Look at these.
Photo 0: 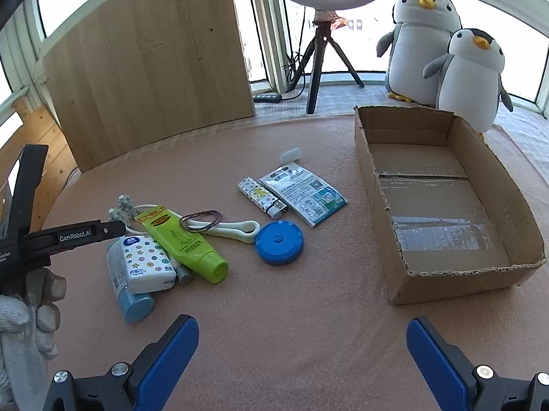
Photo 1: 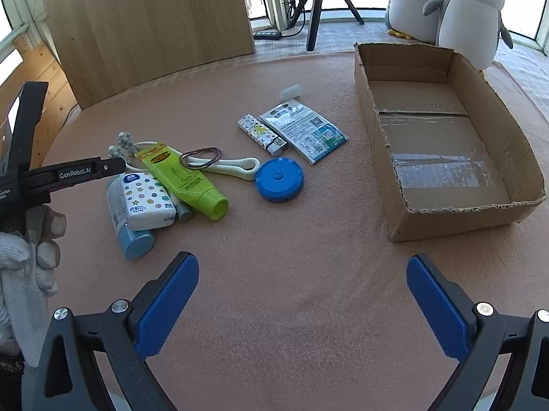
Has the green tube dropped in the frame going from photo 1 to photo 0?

Yes.

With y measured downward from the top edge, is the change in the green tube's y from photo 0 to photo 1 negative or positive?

Negative.

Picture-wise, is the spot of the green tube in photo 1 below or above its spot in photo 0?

Above.

